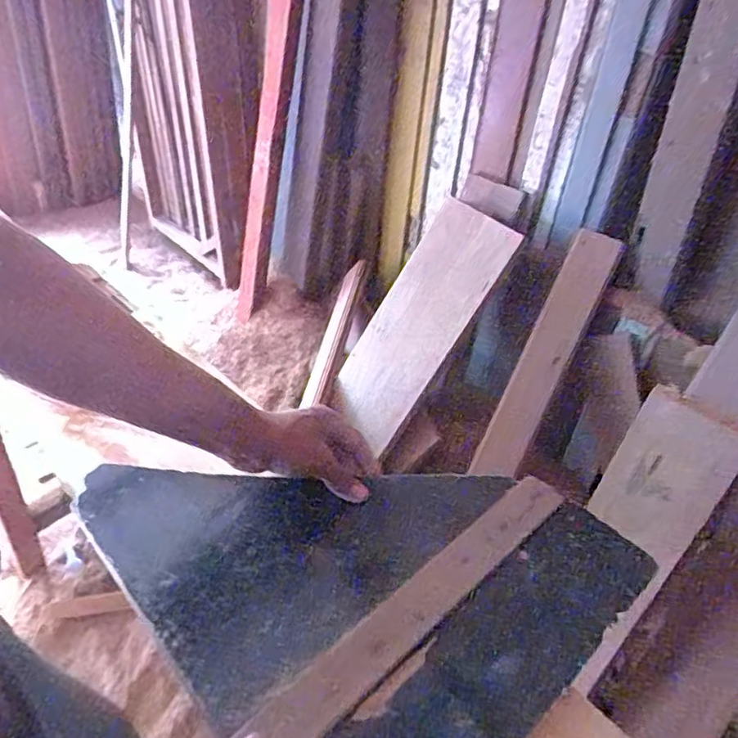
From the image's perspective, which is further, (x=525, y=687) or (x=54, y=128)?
(x=54, y=128)

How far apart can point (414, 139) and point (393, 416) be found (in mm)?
626

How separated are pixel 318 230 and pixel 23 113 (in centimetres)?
123.7

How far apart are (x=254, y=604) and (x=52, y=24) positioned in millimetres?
2088

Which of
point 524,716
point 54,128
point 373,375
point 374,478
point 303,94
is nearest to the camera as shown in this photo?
point 524,716

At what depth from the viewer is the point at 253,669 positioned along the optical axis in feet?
1.444

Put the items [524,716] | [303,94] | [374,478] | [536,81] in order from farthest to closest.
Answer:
[303,94]
[536,81]
[374,478]
[524,716]

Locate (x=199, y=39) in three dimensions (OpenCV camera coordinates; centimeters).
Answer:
(-44.0, -85.4, 154.3)

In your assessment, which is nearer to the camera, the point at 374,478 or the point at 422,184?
the point at 374,478

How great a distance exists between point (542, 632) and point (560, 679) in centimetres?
3.5

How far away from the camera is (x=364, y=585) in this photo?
495mm

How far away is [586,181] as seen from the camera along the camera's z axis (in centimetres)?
107.3

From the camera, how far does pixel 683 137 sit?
91.3 centimetres

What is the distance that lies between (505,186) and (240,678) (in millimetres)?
1023

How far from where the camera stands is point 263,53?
142.7 centimetres

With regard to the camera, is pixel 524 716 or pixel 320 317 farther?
pixel 320 317

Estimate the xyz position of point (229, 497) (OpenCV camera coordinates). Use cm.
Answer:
(-13.1, 12.1, 55.7)

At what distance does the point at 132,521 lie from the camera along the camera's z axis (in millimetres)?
534

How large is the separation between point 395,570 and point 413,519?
55mm

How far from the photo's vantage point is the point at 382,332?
127.7cm

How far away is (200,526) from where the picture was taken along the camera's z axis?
0.533m

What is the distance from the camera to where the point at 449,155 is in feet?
4.167

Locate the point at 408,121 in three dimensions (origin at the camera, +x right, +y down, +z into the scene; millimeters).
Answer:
(88, -550, 1324)
